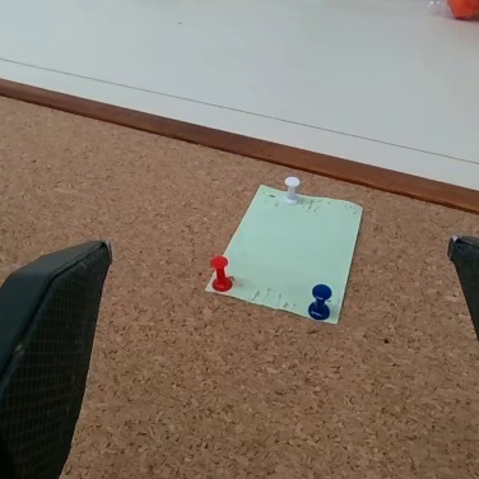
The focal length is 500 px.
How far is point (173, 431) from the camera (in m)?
0.14
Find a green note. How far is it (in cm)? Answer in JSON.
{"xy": [296, 250], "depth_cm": 20.8}
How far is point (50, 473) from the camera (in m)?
0.07
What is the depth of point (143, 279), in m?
0.19
